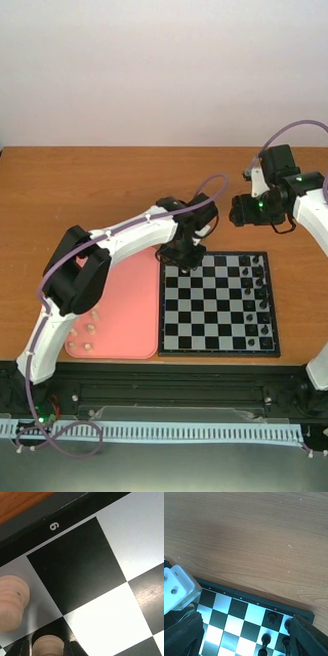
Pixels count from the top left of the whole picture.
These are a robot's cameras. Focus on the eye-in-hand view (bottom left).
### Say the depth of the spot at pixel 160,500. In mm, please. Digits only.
93

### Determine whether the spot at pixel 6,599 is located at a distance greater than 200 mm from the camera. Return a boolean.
False

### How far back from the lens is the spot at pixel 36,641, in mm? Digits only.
98

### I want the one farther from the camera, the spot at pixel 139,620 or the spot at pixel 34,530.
spot at pixel 139,620

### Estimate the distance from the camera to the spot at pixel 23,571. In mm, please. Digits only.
90

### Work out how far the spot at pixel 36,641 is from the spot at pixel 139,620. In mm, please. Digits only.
48

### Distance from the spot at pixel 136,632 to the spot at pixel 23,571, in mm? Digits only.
60

